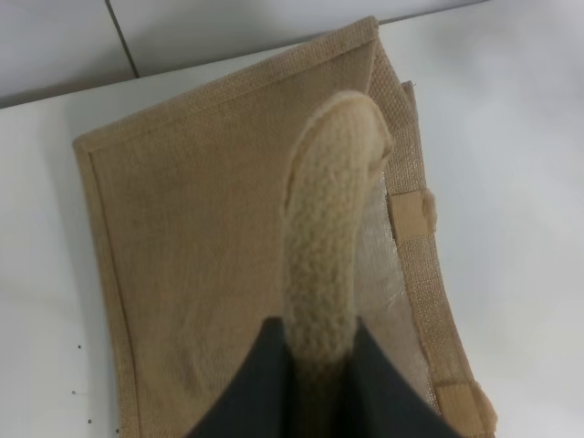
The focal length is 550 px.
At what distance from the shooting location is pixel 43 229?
1.440 ft

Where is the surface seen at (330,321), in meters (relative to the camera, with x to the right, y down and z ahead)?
(0.006, 0.017, 0.096)

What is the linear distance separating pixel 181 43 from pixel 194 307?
22.3 centimetres

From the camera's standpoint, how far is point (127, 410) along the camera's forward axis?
16.16 inches

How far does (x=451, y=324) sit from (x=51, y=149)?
13.34 inches

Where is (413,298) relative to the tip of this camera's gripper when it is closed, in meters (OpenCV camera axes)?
(0.079, 0.024, 0.269)

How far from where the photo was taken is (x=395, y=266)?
0.395 meters

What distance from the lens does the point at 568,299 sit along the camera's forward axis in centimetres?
40.7

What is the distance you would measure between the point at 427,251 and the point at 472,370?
8.8cm

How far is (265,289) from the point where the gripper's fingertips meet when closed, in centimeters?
26.4

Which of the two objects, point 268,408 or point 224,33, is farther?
point 224,33

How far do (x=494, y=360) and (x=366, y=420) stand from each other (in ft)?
1.128

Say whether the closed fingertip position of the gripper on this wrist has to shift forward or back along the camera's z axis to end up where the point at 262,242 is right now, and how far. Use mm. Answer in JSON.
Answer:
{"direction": "forward", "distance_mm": 267}

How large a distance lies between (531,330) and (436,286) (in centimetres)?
7.5

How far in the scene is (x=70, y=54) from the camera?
45.0 cm

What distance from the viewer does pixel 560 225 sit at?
16.48 inches

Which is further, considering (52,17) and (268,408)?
(52,17)

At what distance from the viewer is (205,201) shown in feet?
1.337

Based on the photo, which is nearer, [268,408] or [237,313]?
[268,408]

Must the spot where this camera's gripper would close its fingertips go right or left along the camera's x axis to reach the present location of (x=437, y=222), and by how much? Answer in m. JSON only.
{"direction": "right", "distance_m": 0.100}

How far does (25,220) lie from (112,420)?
0.555 feet

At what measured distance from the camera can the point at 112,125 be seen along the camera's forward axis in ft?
1.416

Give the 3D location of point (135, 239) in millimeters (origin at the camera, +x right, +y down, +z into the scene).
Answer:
(-122, 13, 420)

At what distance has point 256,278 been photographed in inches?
15.31

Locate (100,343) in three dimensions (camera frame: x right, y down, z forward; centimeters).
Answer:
(-15.1, 9.3, 42.7)
